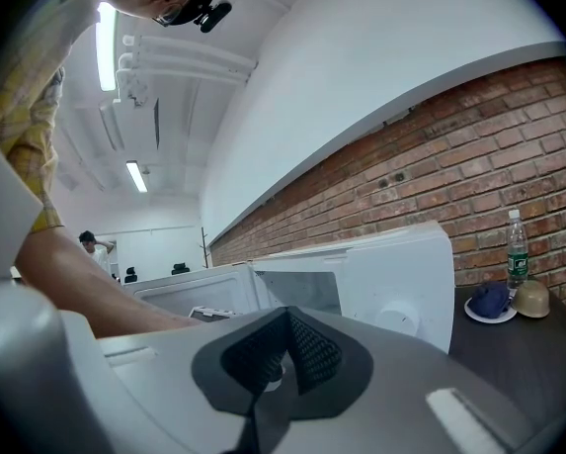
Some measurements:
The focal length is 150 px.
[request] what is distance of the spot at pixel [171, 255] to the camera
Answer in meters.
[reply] ~3.490 m
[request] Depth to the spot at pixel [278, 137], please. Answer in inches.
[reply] ~33.4 in
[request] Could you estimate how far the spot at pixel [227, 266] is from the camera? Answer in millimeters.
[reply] ~389 mm
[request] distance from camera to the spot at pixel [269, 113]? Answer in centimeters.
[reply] ~91.3 cm
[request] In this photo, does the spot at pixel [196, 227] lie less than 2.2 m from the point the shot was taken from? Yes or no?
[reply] no
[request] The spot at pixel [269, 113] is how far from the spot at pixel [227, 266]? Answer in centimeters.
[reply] ~104.3 cm
